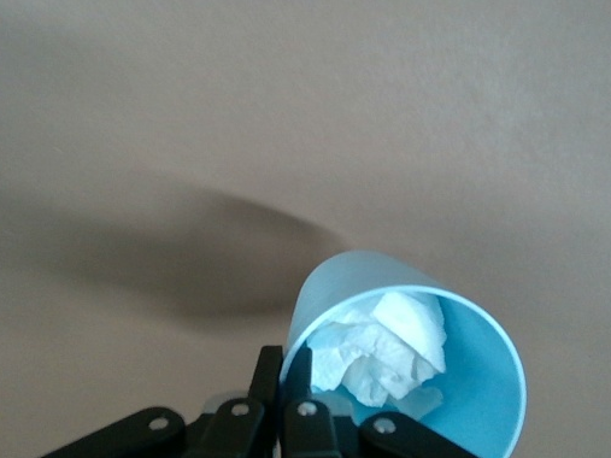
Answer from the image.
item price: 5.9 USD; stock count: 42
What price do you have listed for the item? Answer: The item is listed at 5.9 USD.
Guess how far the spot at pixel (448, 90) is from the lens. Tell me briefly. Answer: About 23.2 cm from the camera.
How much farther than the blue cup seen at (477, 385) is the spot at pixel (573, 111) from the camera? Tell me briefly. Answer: Estimated 7.8 cm.
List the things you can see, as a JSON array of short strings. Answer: ["light blue cup", "crumpled white tissue or paper", "black gripper", "plain beige-grey surface"]
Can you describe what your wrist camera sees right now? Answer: My black gripper is at the bottom of the view, with its fingers at the rim of a light blue cup. Crumpled white tissue or paper is stuffed inside the cup. Behind it is a plain beige-grey surface with a soft dark shadow to the left.
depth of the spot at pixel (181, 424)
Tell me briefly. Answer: About 11.4 cm.
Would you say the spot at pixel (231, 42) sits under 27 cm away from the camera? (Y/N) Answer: Y
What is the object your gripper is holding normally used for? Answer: Holding drinks.
